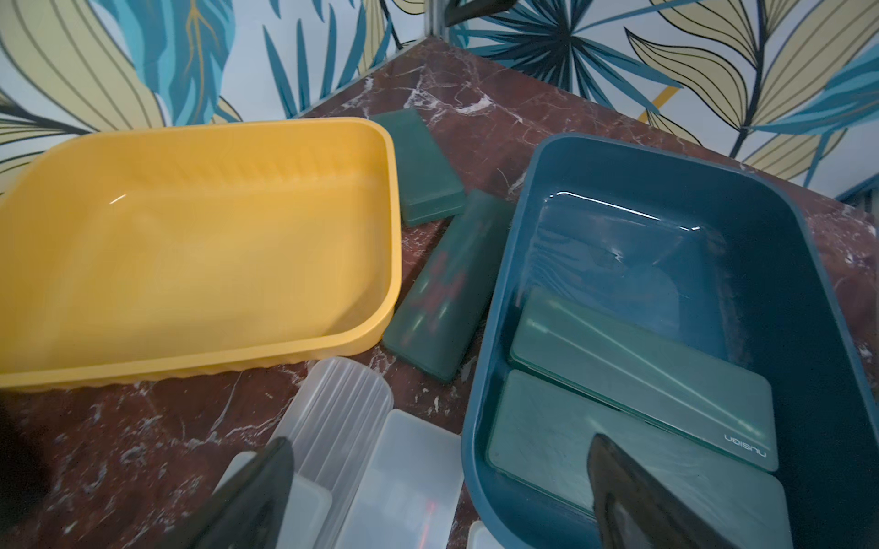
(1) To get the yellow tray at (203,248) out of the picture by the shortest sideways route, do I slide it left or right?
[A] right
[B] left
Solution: B
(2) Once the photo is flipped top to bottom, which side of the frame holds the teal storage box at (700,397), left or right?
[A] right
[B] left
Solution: A
